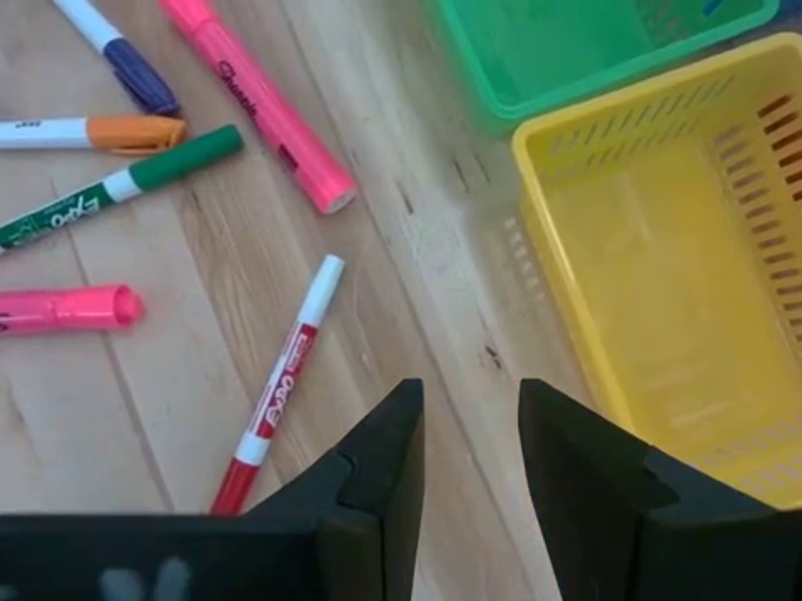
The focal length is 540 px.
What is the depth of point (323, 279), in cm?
22.4
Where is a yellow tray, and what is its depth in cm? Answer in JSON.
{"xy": [764, 358], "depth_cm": 23.4}
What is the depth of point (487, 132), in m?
0.236
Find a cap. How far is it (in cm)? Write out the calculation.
Location: (214, 144)
Edge pixels: (135, 180), (239, 135)
Size in pixels = √((239 − 135)² + (180 − 135)²) = 113 px
Physical size ≈ 4.6 cm
Distance from the camera = focal length × physical size / size in pixels = 540 × 4.6 / 113 = 22.0 cm
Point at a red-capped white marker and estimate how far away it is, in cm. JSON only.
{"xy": [253, 449], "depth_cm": 21.4}
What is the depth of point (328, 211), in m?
0.225
